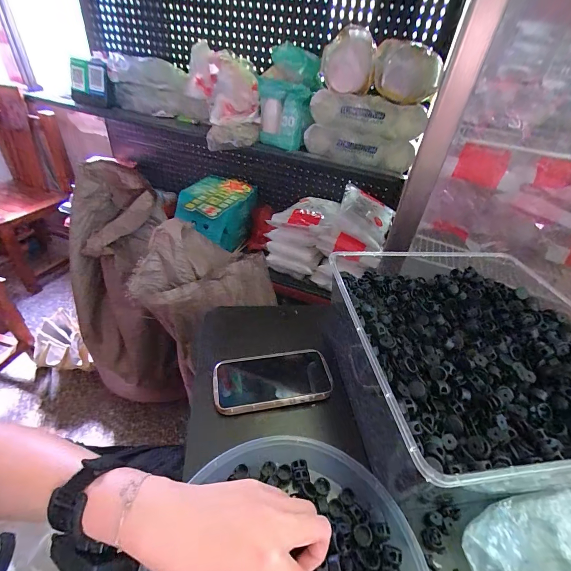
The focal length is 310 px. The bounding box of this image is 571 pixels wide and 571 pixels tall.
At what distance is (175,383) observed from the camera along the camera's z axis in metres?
0.96

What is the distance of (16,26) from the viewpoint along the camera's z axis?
137.6 cm

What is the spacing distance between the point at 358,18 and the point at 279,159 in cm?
43.4

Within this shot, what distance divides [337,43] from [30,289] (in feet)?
5.98

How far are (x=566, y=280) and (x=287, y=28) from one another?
1035 mm

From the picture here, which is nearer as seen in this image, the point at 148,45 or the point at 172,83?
the point at 172,83

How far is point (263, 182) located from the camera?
1.21 m

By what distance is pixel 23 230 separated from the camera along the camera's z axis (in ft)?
7.24

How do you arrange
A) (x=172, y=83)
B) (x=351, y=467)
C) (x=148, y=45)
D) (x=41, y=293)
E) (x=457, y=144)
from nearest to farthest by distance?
(x=351, y=467)
(x=457, y=144)
(x=172, y=83)
(x=148, y=45)
(x=41, y=293)

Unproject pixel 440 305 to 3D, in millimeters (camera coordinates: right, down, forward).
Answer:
(221, 28, 438)

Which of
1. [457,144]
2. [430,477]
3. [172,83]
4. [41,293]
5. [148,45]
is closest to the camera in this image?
[430,477]

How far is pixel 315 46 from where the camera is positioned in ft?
3.26

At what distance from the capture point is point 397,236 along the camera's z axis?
660 mm

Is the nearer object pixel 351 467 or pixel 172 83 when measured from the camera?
pixel 351 467

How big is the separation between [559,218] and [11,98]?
232.7 cm

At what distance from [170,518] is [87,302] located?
34.09 inches

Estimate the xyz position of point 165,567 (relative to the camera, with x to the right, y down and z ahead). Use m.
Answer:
(-0.084, 0.199, 0.215)

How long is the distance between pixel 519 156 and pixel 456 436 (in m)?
0.67

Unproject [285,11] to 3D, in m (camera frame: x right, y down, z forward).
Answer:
(0.001, -0.799, 0.892)

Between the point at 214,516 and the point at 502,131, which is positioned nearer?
the point at 214,516

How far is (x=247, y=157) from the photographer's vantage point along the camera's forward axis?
44.89 inches

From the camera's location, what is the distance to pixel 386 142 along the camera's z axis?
758 millimetres

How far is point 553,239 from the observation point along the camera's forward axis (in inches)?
28.54
